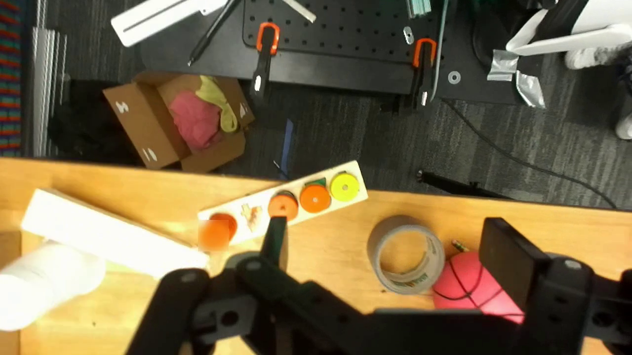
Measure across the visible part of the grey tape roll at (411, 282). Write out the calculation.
Actual size ≈ 10.4 cm
Edges: (373, 230), (435, 281)
Apparent size = sqrt((435 - 373)^2 + (281 - 230)^2) = 80 px
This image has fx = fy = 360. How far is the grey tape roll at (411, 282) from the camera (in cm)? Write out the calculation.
Depth = focal length * actual size / apparent size = 360 * 10.4 / 80 = 46.8 cm
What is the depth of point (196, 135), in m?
1.28
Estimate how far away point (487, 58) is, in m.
0.54
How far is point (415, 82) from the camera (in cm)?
52.8
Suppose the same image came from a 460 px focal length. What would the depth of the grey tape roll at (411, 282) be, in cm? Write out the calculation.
Depth = focal length * actual size / apparent size = 460 * 10.4 / 80 = 59.8 cm
